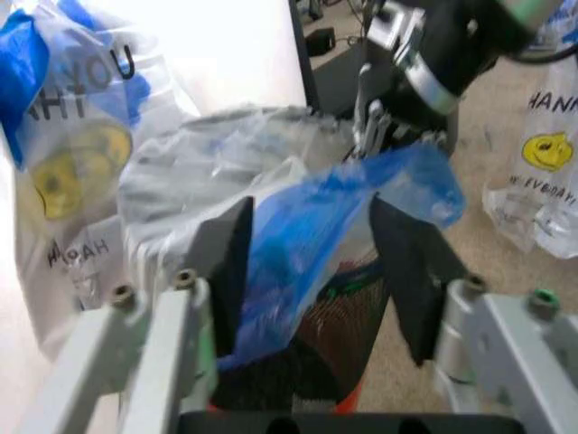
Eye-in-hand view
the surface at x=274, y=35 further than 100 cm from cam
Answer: No.
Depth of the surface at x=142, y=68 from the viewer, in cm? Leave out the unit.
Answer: 39
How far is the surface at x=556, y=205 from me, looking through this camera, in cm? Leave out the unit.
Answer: 50
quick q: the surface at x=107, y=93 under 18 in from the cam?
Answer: Yes.
